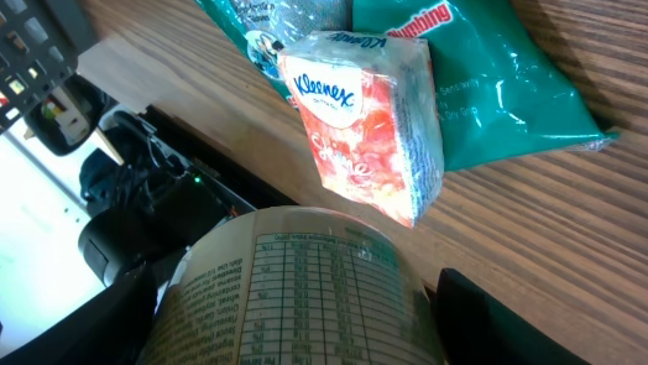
How far does the small packet lie from the point of view of this shot? In inches, please. Just the number. -> 5.2
0.9 inches wide hole, the small packet pass or not -> no
